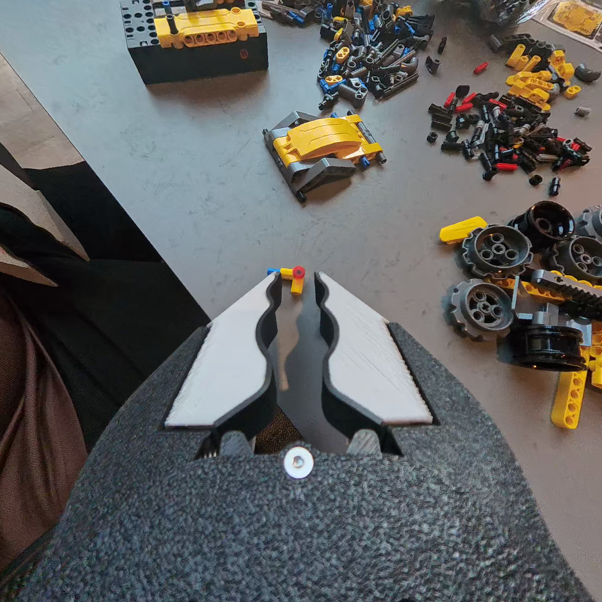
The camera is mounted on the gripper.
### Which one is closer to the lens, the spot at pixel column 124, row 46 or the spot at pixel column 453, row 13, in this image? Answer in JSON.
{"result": "spot at pixel column 124, row 46"}

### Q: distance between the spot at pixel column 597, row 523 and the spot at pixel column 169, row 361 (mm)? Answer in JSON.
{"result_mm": 230}

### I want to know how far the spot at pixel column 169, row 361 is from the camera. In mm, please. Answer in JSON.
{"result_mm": 80}

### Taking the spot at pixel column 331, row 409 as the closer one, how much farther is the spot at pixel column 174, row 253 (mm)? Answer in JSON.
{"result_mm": 93}

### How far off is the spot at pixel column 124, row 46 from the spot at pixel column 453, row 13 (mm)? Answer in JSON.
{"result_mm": 326}

